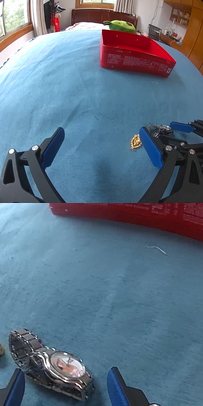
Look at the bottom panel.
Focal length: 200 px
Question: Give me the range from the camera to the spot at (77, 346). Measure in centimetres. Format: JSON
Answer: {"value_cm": 13.7}

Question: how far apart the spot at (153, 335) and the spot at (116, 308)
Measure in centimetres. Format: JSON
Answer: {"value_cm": 3.6}

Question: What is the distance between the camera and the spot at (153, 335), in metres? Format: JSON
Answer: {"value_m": 0.138}

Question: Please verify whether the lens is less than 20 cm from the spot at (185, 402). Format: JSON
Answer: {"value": true}

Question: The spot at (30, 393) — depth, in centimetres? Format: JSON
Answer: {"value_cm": 11.8}

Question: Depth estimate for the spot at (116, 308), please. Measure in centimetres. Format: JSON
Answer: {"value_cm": 15.3}

